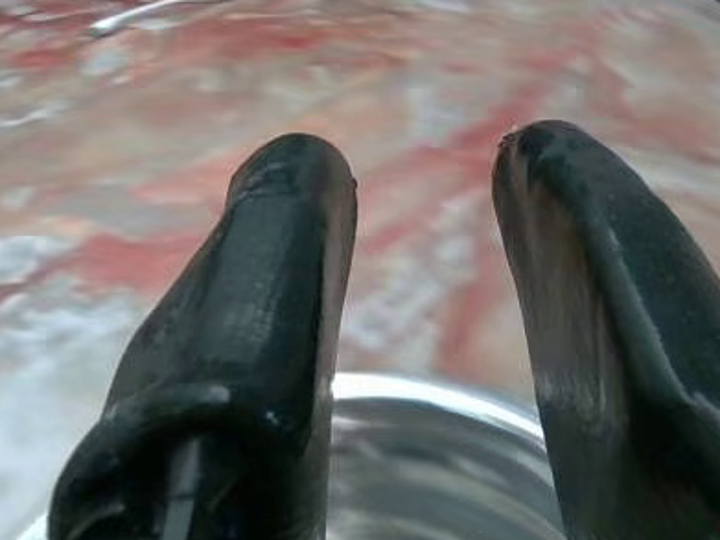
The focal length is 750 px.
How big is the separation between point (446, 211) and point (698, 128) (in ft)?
0.554

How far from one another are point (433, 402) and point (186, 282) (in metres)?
0.126

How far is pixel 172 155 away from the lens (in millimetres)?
410

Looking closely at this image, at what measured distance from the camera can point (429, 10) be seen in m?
0.595

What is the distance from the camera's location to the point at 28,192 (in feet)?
1.264

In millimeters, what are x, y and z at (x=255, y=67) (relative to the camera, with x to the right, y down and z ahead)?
(-71, -138, 504)

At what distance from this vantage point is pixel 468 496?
0.619ft

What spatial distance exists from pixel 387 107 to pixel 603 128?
0.126m

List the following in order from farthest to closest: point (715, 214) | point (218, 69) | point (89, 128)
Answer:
point (218, 69) > point (89, 128) > point (715, 214)

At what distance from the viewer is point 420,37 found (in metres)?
0.536

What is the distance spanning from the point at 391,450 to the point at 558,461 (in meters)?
0.103

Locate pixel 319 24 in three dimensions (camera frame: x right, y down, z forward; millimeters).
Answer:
(-32, -191, 573)

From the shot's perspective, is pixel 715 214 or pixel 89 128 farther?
pixel 89 128

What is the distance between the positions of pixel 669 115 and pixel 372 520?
12.81 inches

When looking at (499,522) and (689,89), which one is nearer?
(499,522)

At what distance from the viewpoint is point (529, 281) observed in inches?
3.79

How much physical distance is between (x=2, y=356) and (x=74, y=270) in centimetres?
5.4

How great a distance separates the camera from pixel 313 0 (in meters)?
0.627

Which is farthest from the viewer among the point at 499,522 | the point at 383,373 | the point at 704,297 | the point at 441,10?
the point at 441,10

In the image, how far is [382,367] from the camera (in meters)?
0.269

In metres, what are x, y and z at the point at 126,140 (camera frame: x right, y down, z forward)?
(-0.133, -0.074, 0.428)

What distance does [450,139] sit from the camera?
405 millimetres

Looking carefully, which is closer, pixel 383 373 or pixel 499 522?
pixel 499 522
